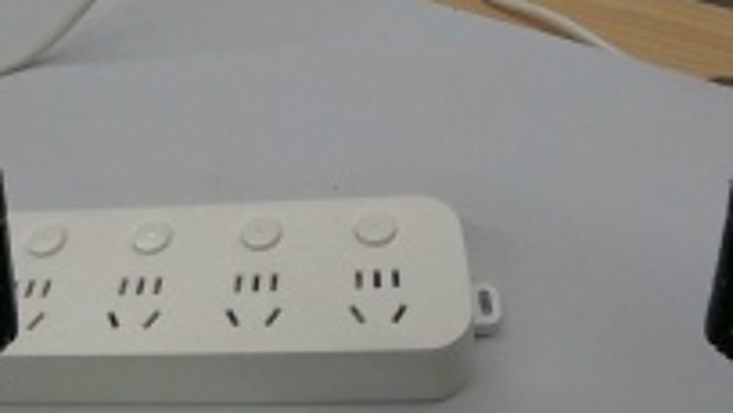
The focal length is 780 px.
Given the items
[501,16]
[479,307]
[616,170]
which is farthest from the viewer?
[501,16]

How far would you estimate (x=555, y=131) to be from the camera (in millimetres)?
367

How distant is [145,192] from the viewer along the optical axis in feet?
1.163

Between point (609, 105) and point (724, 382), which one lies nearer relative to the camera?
point (724, 382)

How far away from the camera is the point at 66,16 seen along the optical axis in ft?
1.414

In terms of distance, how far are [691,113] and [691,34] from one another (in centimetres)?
10.0

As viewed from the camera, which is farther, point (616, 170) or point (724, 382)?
point (616, 170)

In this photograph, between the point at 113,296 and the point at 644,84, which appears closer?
the point at 113,296

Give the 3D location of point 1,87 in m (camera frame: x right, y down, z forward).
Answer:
(-0.207, -0.067, 0.421)

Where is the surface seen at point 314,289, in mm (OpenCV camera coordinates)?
(-19, 28, 272)

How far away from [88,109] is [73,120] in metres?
0.010

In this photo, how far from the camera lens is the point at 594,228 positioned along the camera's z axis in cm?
32.5

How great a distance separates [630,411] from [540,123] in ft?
0.479

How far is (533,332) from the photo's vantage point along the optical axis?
29.3 centimetres

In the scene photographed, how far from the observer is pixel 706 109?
1.219ft

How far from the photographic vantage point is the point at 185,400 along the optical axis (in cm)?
27.6

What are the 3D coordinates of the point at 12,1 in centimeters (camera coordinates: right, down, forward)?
(-23.6, -13.6, 48.9)

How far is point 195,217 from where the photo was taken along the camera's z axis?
11.75 inches

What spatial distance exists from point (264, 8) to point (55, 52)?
127 mm

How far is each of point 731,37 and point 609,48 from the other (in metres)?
0.071

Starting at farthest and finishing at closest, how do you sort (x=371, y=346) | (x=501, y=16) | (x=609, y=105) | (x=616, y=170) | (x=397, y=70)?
(x=501, y=16) > (x=397, y=70) > (x=609, y=105) > (x=616, y=170) > (x=371, y=346)

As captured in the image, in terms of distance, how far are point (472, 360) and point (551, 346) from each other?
0.104ft

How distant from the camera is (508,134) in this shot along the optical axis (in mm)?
368
